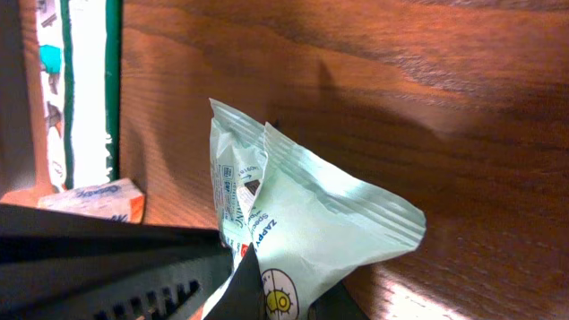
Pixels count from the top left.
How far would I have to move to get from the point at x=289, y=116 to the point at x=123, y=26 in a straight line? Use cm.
Approx. 14.3 centimetres
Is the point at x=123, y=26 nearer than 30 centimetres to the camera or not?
Yes
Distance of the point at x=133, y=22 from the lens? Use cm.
Approx. 17.2 centimetres
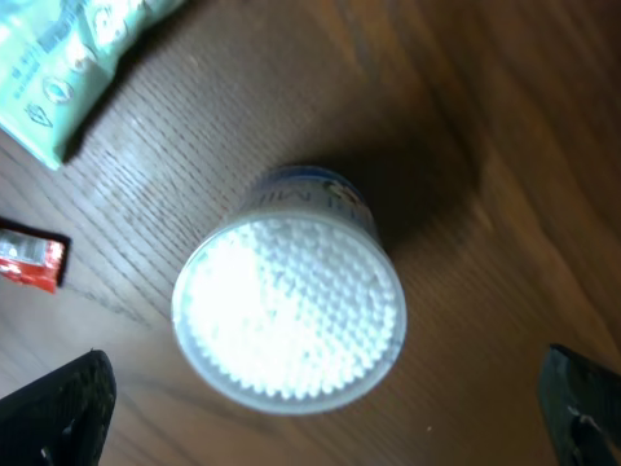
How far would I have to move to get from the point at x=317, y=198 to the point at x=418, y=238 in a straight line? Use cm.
Approx. 8.8 centimetres
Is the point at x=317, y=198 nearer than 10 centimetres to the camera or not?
No
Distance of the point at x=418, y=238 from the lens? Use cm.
Approx. 21.9 centimetres
